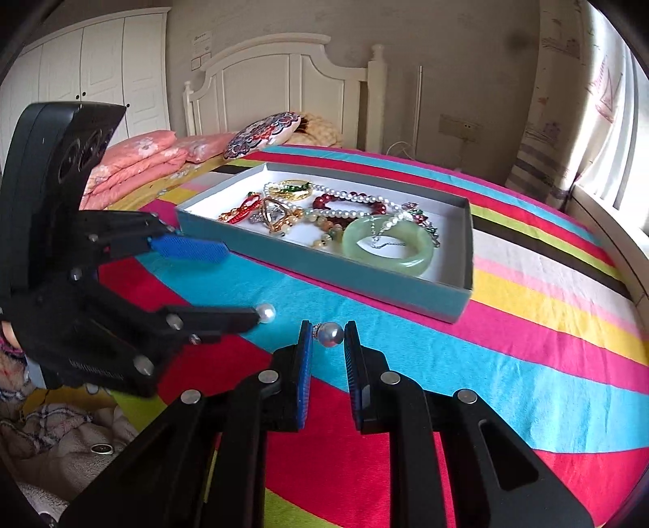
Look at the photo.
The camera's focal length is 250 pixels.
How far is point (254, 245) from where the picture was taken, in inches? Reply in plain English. It's roughly 7.9 inches from the lens.
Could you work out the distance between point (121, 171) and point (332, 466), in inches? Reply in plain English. They're about 53.8 inches apart.
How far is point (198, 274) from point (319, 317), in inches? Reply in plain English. Looks like 4.6 inches.
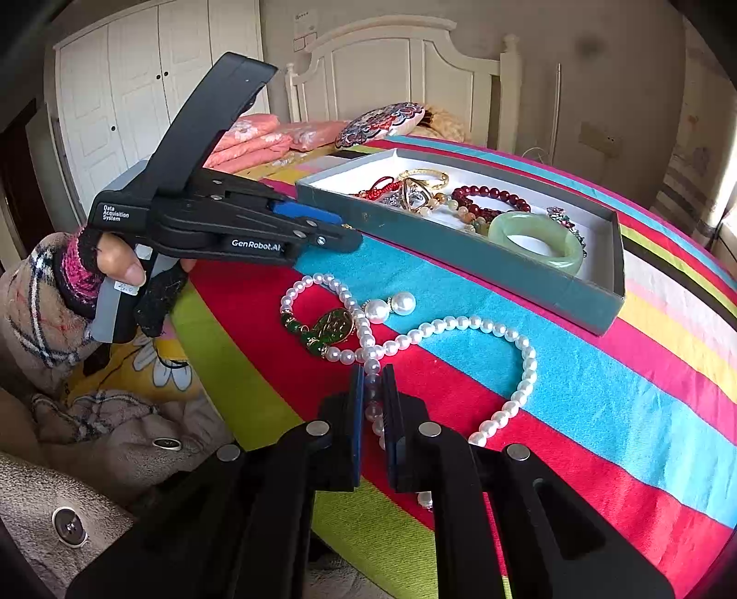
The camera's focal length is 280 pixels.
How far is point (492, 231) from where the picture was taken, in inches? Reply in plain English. It's roughly 7.6 inches from the lens.
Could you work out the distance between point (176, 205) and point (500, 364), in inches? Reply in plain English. They're about 7.0 inches apart.
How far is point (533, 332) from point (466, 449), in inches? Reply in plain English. Looks like 4.3 inches.
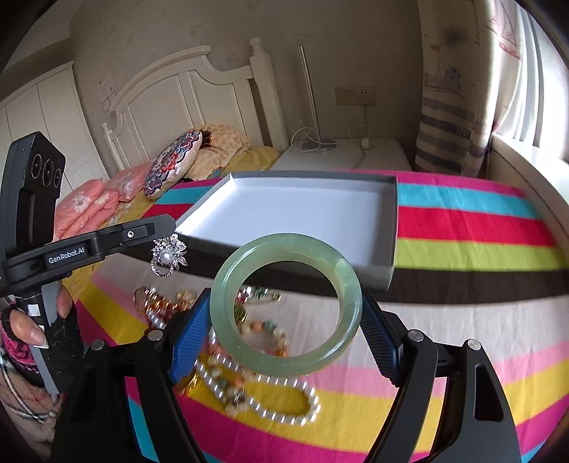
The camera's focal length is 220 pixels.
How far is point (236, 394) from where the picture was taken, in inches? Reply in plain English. It's roughly 5.4 inches from the lens.
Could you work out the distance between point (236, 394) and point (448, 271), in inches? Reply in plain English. They're about 9.0 inches apart.
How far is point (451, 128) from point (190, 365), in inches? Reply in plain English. Looks like 30.2 inches.
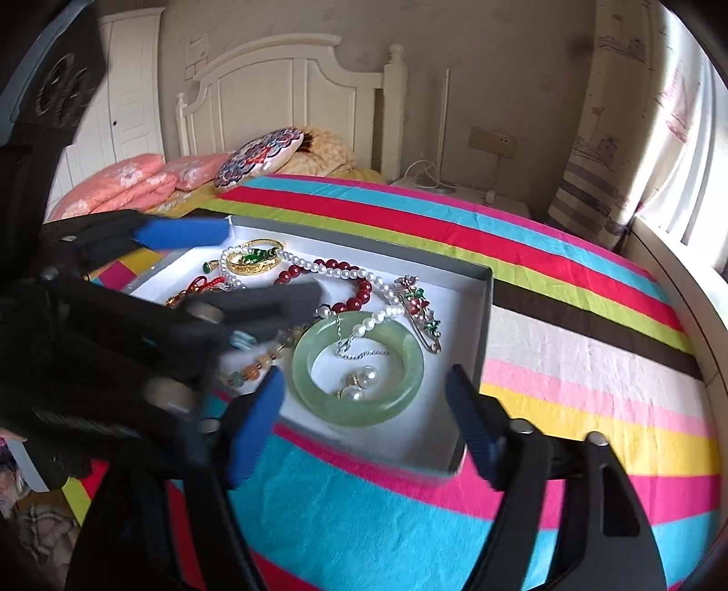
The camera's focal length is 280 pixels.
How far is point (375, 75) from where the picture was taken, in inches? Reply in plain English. It's roughly 32.4 inches from the lens.
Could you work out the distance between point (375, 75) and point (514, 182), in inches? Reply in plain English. They're about 26.6 inches apart.
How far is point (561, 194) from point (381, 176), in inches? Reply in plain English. Looks like 26.7 inches.
